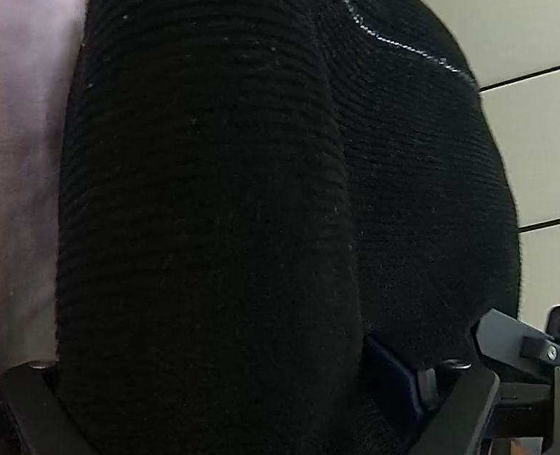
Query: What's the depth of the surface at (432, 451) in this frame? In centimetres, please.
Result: Somewhere near 7.3 centimeters.
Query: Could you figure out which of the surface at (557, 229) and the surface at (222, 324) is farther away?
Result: the surface at (557, 229)
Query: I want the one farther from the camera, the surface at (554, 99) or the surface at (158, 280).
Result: That's the surface at (554, 99).
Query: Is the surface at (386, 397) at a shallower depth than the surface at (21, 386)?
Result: no
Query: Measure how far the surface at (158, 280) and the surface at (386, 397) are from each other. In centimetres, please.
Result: Around 6.3 centimeters, point to point.
